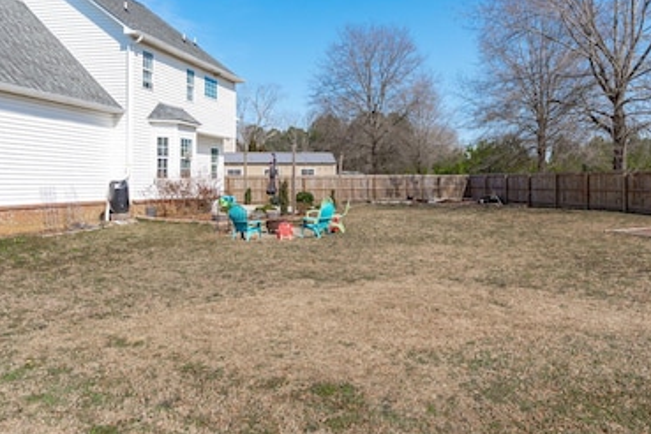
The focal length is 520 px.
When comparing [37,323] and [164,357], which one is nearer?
[164,357]

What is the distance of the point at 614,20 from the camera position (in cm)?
1920

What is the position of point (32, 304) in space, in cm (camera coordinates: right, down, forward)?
(-352, 103, 678)

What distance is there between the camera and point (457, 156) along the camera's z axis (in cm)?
4723

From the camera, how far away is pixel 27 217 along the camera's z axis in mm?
13401

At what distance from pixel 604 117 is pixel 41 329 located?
71.5ft

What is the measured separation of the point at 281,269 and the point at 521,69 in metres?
22.3

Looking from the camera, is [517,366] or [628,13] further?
[628,13]

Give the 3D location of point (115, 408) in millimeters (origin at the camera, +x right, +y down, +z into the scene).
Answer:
(-1385, 1272, 3748)

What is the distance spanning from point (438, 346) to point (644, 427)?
1858 millimetres

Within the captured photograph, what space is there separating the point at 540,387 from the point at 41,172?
13578mm

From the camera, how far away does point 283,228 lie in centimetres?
1259

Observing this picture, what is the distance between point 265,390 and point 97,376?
1385 mm

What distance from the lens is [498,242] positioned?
39.2 ft

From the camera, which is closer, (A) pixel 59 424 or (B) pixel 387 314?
(A) pixel 59 424

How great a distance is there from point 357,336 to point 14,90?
37.6 feet

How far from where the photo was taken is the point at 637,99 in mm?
19171

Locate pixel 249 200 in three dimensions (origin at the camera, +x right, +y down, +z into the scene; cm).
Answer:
(-361, -89, 2592)

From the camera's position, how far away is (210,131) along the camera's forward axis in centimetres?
2157

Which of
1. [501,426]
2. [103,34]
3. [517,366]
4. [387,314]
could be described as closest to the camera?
[501,426]

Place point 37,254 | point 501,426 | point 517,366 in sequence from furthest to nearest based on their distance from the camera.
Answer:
point 37,254
point 517,366
point 501,426

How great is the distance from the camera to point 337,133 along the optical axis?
1932 inches

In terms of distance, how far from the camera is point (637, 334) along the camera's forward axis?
4.86 meters
